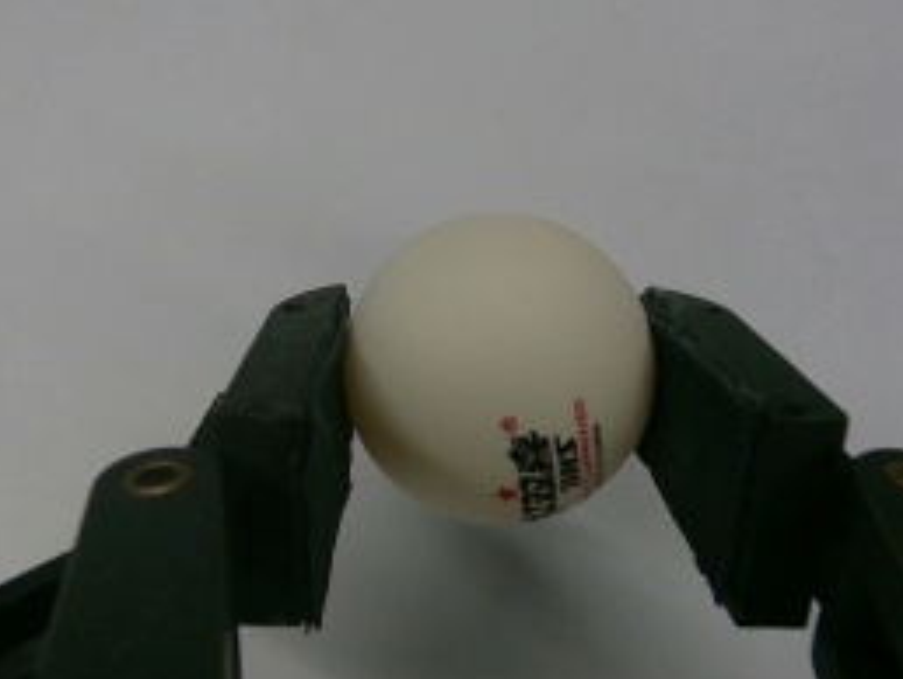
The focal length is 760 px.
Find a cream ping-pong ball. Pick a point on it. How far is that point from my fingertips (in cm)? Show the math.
Where the fingertips would meet: at (493, 348), depth ~ 11.2 cm
Cream ping-pong ball: at (498, 372), depth ~ 7.4 cm
Forward = object depth - fingertip depth = 7.4 - 11.2 = -3.8 cm
Right of the fingertips ~ -0.2 cm
Down from the fingertips ~ 0.0 cm
Total distance = sqrt(forward**2 + right**2 + down**2) = sqrt((-3.8)**2 + (-0.2)**2 + 0.0**2) = 3.8 cm
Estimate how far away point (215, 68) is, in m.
0.190
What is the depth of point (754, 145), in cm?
18.3
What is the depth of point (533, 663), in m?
0.124
